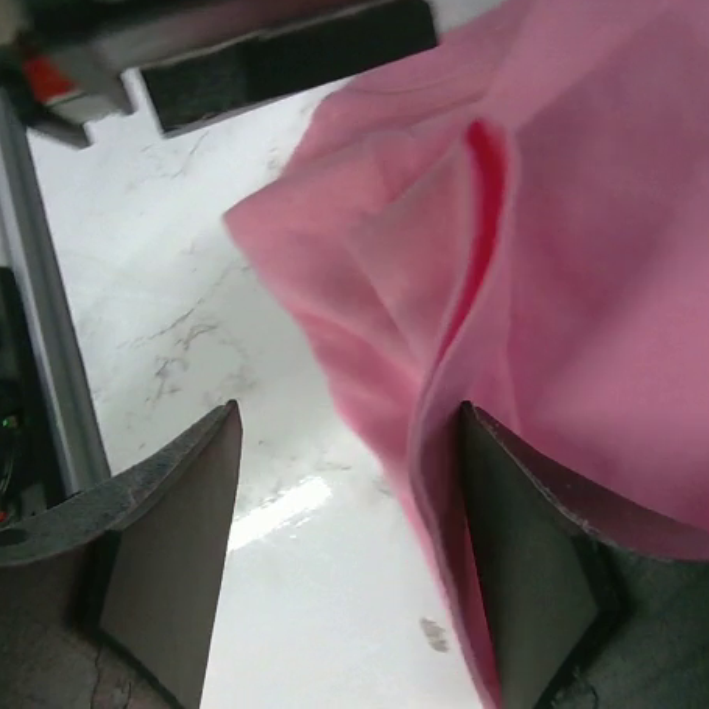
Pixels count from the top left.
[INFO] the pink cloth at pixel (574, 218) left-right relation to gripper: right
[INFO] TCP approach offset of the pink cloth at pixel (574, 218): 1.7 inches
